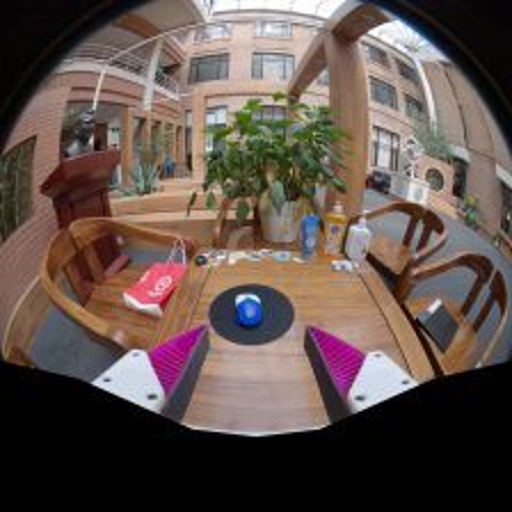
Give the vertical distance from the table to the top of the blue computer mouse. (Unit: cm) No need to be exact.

5

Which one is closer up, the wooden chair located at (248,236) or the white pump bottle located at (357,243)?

white pump bottle

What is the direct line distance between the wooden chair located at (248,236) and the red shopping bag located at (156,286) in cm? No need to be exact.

71

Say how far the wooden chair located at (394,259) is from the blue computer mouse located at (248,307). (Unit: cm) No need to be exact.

110

